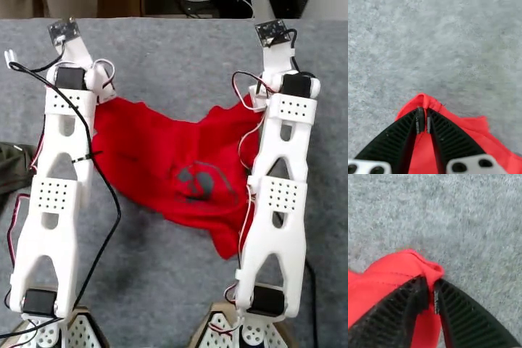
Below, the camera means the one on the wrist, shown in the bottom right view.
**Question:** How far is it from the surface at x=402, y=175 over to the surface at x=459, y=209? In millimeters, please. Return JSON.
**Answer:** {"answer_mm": 44}

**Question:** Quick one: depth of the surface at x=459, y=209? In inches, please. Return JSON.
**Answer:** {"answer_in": 6.3}

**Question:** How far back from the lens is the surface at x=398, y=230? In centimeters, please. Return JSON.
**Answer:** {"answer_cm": 15.7}

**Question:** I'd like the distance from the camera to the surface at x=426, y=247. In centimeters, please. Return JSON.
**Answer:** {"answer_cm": 15.8}

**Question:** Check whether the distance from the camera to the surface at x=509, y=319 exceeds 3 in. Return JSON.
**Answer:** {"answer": true}

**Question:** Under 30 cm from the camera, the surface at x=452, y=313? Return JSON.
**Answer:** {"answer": true}

